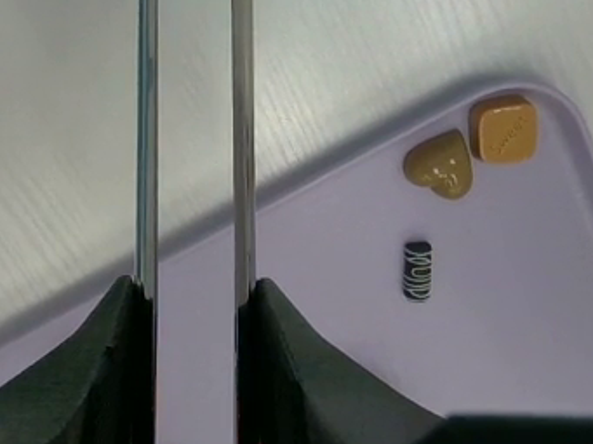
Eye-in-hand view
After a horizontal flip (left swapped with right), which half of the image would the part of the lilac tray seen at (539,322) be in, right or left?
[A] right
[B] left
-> B
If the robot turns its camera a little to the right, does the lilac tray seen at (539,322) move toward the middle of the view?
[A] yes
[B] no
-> A
